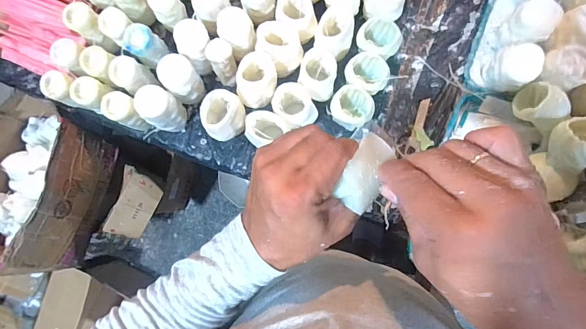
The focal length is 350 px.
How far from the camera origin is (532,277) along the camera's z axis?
182 millimetres

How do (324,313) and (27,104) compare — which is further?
(27,104)

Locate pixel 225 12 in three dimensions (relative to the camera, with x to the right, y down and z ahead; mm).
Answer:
(-117, -263, 600)

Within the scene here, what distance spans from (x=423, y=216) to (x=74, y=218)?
83.2 centimetres

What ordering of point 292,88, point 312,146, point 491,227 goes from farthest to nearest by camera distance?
point 292,88, point 312,146, point 491,227

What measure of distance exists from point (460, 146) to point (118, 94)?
1.895ft

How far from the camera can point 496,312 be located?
7.44 inches

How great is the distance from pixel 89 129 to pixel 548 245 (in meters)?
0.880

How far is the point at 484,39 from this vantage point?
67.4cm

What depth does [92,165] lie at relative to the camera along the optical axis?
823mm

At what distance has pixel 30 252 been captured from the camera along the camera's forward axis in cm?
72.1

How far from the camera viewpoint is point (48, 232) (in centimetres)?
74.2

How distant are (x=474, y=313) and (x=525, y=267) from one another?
1.49 inches

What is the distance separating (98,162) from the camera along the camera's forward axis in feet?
2.742

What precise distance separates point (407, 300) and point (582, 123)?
0.496m

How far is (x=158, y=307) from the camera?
0.294 meters

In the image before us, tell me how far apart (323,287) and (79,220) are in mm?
732

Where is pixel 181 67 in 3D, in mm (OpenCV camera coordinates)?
(-194, -169, 600)

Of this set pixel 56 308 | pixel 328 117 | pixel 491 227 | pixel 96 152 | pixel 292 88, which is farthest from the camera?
pixel 56 308

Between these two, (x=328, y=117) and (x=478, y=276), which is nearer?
(x=478, y=276)

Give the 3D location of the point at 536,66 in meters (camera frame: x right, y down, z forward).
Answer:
(0.399, -0.160, 0.568)

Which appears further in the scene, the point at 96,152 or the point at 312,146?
the point at 96,152

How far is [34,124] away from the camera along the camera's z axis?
855mm
